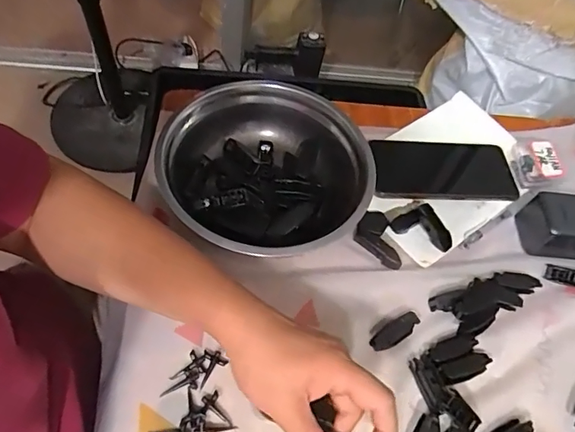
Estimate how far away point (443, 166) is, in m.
0.525
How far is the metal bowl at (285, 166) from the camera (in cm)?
46.6
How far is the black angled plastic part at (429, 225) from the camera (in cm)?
47.6
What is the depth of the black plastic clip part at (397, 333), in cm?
41.8
